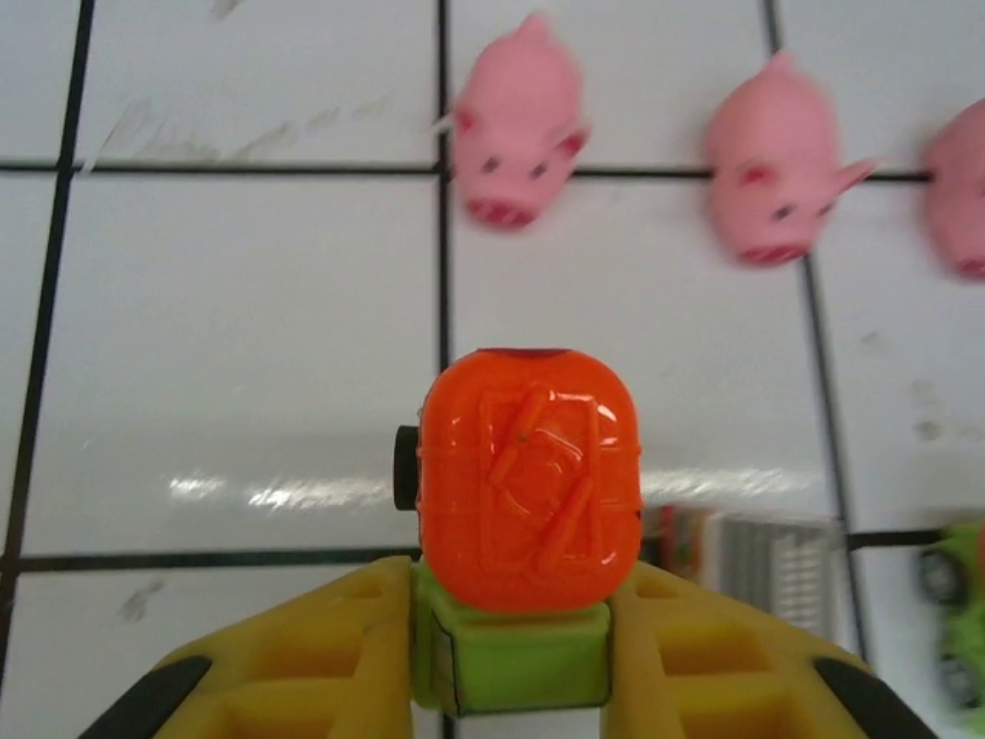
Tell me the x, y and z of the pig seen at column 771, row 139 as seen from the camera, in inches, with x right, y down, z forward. 2.7, -2.2, 5.7
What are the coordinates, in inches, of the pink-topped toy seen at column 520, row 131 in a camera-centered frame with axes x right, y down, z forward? 0.3, -2.2, 5.6
